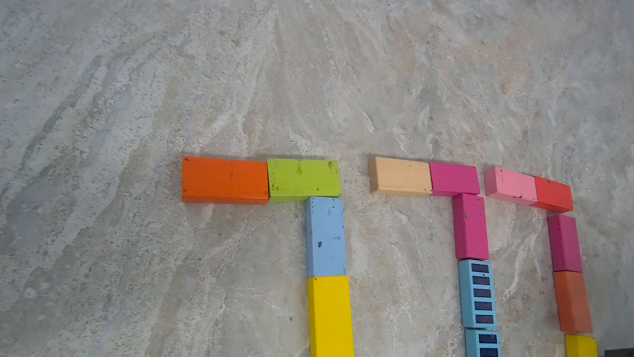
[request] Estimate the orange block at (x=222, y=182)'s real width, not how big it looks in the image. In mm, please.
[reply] It measures about 31 millimetres.
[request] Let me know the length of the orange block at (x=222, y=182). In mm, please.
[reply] 60 millimetres.
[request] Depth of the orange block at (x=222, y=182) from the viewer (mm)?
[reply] It's roughly 232 millimetres from the lens.
